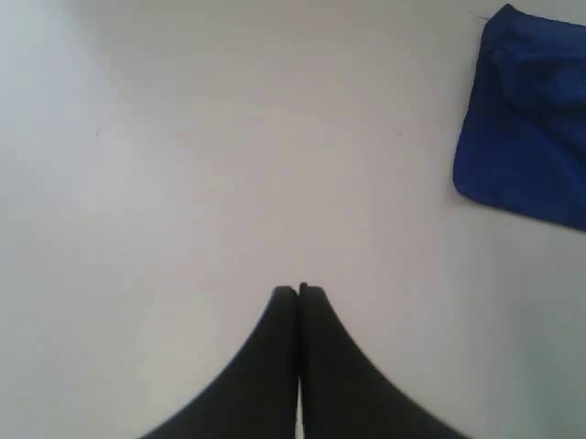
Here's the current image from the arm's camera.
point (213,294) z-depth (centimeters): 44
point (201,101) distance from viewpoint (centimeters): 57
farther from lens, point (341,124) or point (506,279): point (341,124)
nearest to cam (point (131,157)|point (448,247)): point (448,247)
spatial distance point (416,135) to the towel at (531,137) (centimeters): 12
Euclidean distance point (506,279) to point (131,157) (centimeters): 42
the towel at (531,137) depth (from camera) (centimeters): 49
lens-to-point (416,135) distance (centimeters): 52
